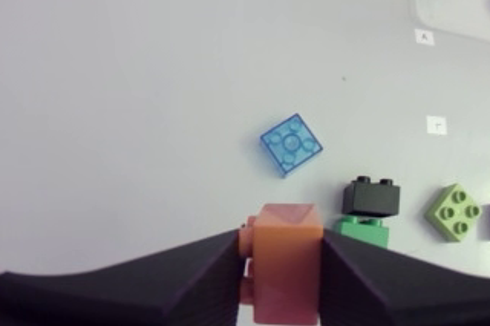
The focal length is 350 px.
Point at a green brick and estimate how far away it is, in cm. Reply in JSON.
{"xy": [454, 210], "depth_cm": 22.1}
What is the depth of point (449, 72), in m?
0.275
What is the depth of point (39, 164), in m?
0.241
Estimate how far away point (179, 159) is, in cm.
24.7
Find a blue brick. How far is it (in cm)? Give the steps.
Location: (290, 141)
Edge pixels: (271, 156), (309, 131)
Size in the image = √((309 − 271)² + (156 − 131)²) = 45 px
Actual size ≈ 3.1 cm
Depth = focal length × actual size ÷ size in the image = 350 × 3.1 ÷ 45 = 24.1 cm
